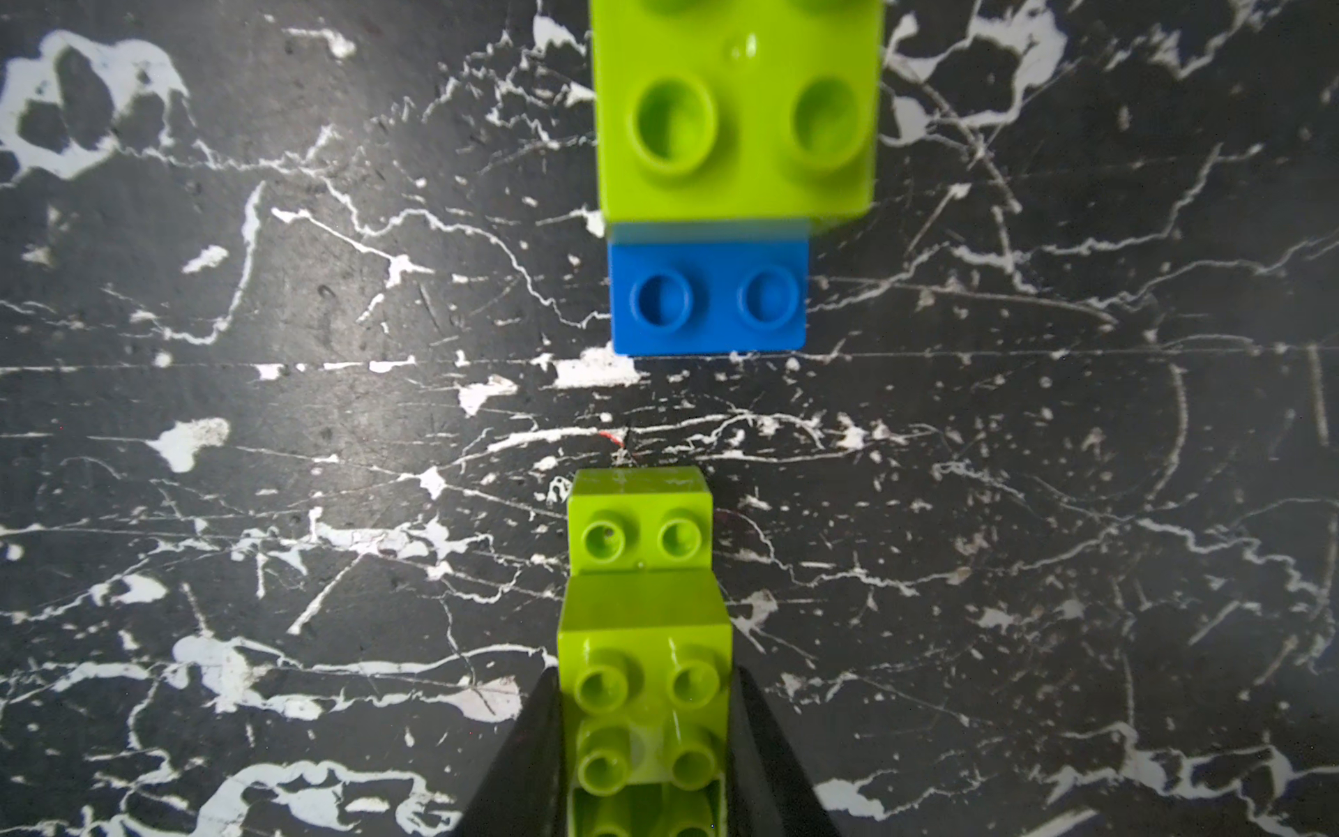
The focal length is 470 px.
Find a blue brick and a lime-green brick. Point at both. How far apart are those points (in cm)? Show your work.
Blue brick: at (704, 298), depth: about 7.4 cm
Lime-green brick: at (736, 88), depth: about 5.1 cm
Offset across the image: about 1.5 cm
Depth offset = 7.4 - 5.1 = 2.3 cm
Straight-line distance = sqrt(offset across the image^2 + depth offset^2) = sqrt(1.5^2 + 2.3^2) = 2.7 cm
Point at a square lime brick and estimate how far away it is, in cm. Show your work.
Location: (639, 513)
Edge pixels: (568, 523), (711, 516)
Size in pixels = sqrt((711 - 568)^2 + (523 - 516)^2) = 143 px
Physical size: about 3.0 cm
Depth = focal length * physical size / size in pixels = 470 * 3.0 / 143 = 9.9 cm
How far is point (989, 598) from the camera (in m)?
0.13
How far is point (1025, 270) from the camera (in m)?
0.11
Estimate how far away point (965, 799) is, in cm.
14.7
